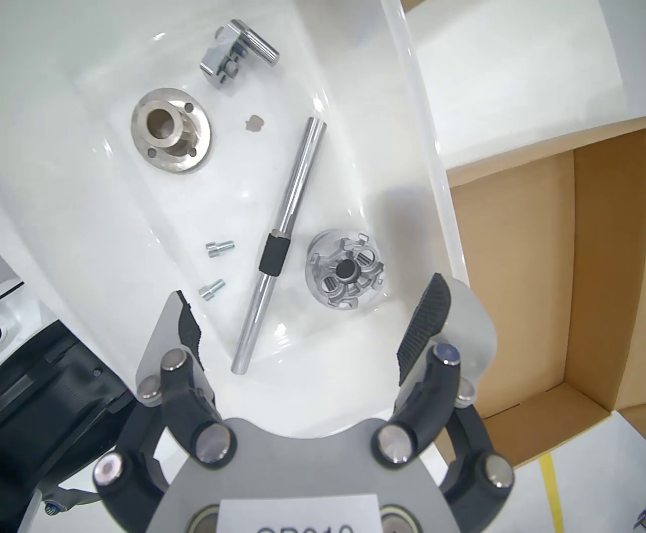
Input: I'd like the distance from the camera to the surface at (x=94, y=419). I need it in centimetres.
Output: Estimated at 54.2 cm.
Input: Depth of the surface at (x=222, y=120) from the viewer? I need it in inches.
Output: Maybe 7.3 in.
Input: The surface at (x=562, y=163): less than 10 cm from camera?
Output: No
